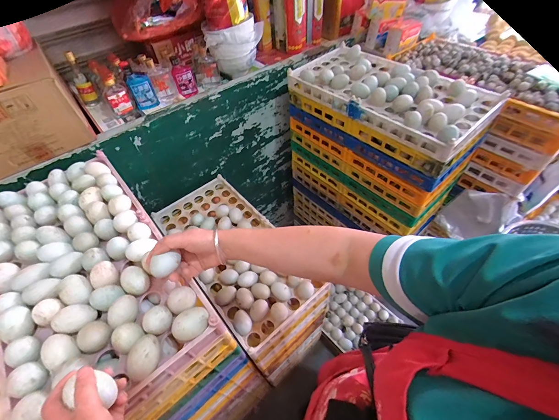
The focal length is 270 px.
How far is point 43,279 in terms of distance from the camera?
471 mm

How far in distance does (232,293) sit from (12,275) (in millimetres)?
448

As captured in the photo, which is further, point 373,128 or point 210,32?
point 210,32

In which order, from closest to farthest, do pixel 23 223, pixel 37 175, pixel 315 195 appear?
1. pixel 23 223
2. pixel 37 175
3. pixel 315 195

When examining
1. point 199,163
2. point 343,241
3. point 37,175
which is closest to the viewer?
point 343,241

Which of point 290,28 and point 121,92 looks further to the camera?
point 290,28

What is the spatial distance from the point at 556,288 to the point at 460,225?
913 mm

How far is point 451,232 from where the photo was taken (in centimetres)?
101.5

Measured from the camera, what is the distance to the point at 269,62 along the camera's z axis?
105.7 cm

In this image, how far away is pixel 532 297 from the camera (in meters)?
0.180

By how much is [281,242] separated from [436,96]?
67.1 centimetres

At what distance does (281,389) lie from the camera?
1.116 metres

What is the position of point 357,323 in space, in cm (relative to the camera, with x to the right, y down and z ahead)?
(34.0, 49.4, 116.1)

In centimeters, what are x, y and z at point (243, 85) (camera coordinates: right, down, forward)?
(-12.0, -41.4, 89.1)

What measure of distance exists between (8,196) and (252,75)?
740mm

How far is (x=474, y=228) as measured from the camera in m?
0.936

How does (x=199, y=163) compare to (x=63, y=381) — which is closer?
(x=63, y=381)

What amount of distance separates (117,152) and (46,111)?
0.184m

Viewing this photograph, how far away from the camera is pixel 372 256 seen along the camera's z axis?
350 millimetres

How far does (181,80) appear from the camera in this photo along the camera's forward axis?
0.866 metres

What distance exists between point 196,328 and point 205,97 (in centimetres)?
68.8

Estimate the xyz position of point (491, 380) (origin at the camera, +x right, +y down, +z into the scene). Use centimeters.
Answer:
(14.6, 11.8, 18.4)

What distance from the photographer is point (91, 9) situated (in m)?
0.886
